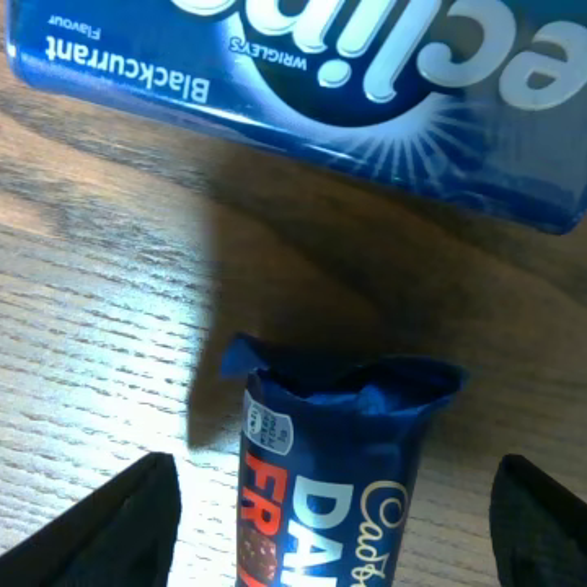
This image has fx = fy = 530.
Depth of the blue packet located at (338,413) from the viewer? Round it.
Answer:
Roughly 8 centimeters from the viewpoint.
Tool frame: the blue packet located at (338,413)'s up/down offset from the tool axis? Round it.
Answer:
I'd say 2 centimeters up.
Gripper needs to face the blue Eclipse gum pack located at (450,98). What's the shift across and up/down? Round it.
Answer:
That's 2 centimeters right and 7 centimeters up.
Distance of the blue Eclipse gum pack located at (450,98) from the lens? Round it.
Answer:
The camera is 7 centimeters from the blue Eclipse gum pack located at (450,98).
